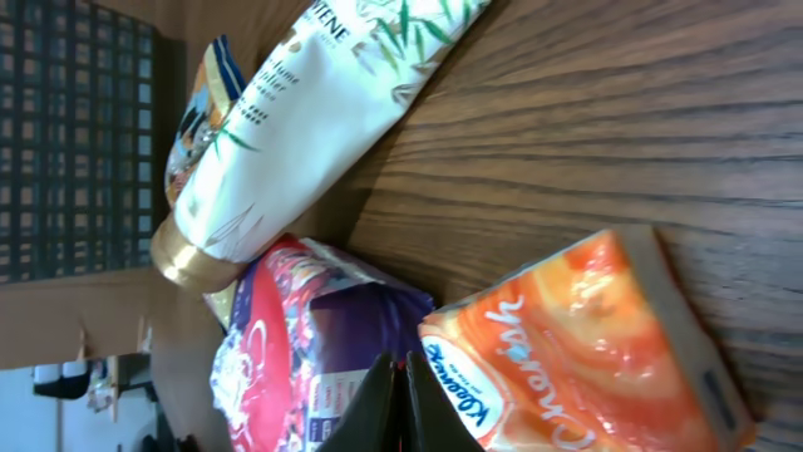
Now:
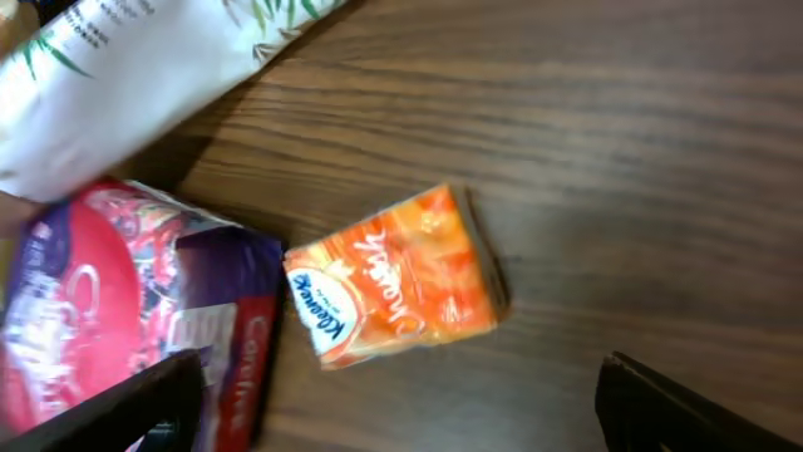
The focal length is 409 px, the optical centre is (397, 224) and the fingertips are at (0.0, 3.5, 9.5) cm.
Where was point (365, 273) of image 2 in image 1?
[500, 353]
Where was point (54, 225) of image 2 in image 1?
[246, 281]
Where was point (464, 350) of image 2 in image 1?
out of view
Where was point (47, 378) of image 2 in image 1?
[233, 423]
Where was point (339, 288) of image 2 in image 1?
[474, 366]
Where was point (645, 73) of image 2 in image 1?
out of view
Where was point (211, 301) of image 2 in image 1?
[351, 366]
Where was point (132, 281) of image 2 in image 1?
[284, 340]
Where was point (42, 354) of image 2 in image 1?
[229, 400]
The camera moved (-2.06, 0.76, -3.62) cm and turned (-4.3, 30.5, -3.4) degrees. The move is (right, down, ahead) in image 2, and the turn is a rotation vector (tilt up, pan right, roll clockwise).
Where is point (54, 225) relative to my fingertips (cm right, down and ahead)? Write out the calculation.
Same point in image 1: (246, 281)
Lens distortion: small
Corrected for the turn = (246, 281) rotated by (4.3, -30.5, 3.4) degrees = (-105, 247)
Parallax in x = -105 - 54 = -159 px
Pixels from centre = -105 - 397 = -502 px
Depth = (focal length * move right - pixels from centre * move ahead) / parallax = (409 * (-2.06) - (-502) * (-3.62)) / (-159) = (-842.54 - 1817.24) / (-159) = -2659.78 / (-159) = 16.7 cm
Right of the camera ≈ -14.2 cm
Down from the camera ≈ 0.0 cm
Offset = (right, down, depth) - fingertips = (-14.2, 0.0, 16.7) - (0.0, 3.5, 9.5) = (-14.2, -3.5, 7.2) cm
Between the fingers? no
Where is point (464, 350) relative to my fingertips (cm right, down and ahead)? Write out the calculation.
Same point in image 1: out of view, so can't triangulate
Estimated depth ≈ 16.4 cm
Right of the camera = (x - centre x) * depth / focal length = (464 - 397) * 16.4 / 409 = 2.7 cm
Down from the camera = (y - centre y) * depth / focal length = (350 - 224) * 16.4 / 409 = 5.1 cm
Offset = (right, down, depth) - fingertips = (2.7, 5.1, 16.4) - (0.0, 3.5, 9.5) = (2.7, 1.6, 6.9) cm
Between the fingers? no
